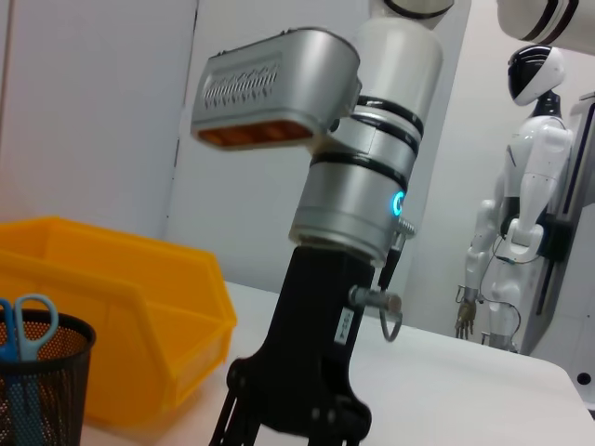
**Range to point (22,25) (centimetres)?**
51.2 centimetres

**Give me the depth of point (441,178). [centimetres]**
275.7 centimetres

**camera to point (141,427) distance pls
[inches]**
17.8 inches

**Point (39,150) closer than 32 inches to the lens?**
yes

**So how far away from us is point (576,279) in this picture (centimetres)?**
198.1 centimetres

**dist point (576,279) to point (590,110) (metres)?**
0.583 metres

